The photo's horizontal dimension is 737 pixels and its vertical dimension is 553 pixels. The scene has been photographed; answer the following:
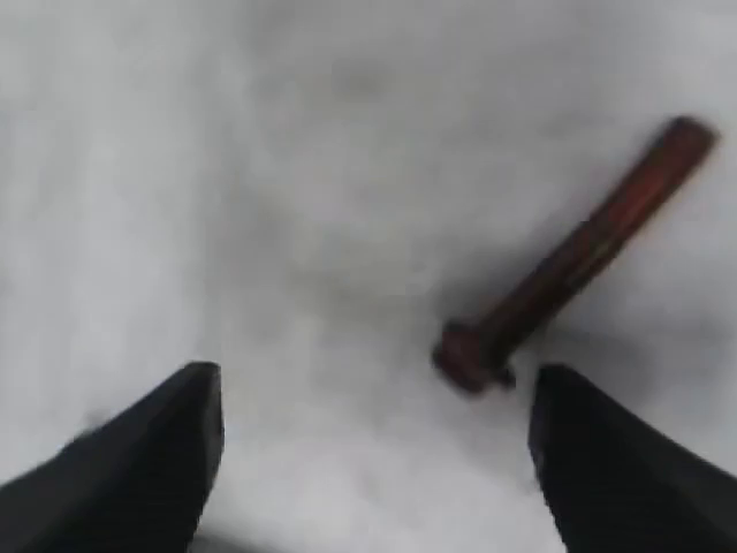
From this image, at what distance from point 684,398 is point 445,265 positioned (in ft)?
0.19

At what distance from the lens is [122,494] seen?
7.6 cm

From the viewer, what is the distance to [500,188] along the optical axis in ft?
0.41

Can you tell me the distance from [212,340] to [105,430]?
6.2 centimetres

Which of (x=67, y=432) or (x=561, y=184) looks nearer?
(x=561, y=184)

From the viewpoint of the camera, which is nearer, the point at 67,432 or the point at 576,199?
the point at 576,199

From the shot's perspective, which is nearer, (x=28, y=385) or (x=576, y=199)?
(x=576, y=199)

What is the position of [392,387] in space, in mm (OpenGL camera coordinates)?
(6, -33, -139)

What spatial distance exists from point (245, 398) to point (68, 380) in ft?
0.18

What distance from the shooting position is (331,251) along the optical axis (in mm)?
137

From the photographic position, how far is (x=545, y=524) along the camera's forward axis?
13.6 centimetres

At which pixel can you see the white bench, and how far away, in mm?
(288,138), 135 mm

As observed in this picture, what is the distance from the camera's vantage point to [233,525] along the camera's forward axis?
15.9 cm

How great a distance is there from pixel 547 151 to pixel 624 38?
0.085 feet

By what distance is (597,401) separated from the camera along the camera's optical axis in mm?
98

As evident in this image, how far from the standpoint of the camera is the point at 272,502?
154mm

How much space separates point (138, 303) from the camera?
153 mm

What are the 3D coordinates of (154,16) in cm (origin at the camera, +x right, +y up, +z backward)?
(-5.1, 5.6, -13.7)

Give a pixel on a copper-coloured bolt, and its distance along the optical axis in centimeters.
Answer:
[576,254], 12.2 centimeters
